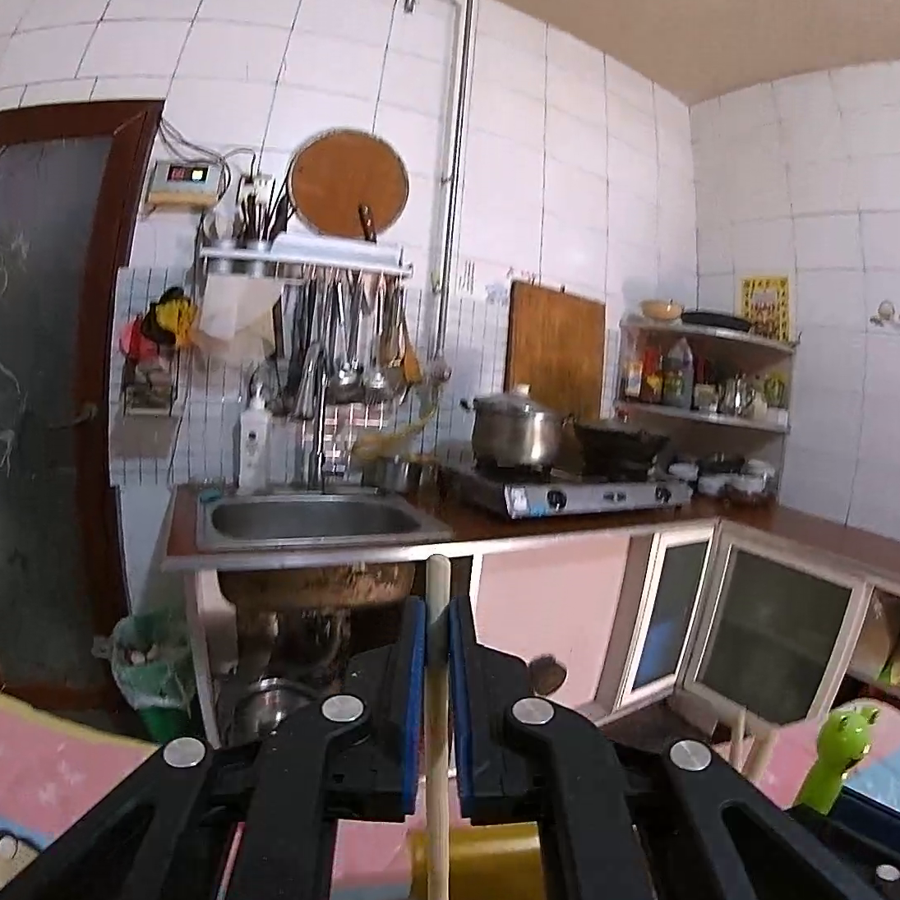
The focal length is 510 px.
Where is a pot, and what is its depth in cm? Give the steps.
Position in the image: (519, 433)
Opposite edges: (472, 430), (564, 437)
Span in the image = √((564 − 472)² + (437 − 430)²) = 92 px
Actual span ≈ 23.9 cm
Distance = focal length × actual span ÷ span in the image = 510 × 23.9 ÷ 92 = 132.5 cm
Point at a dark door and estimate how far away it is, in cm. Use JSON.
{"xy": [25, 392], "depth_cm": 102.4}
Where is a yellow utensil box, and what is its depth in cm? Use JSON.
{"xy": [477, 869], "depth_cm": 13.2}
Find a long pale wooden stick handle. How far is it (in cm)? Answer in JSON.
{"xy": [436, 754], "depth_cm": 10.1}
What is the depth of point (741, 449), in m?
1.837
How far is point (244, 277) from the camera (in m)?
1.104
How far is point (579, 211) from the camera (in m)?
1.651
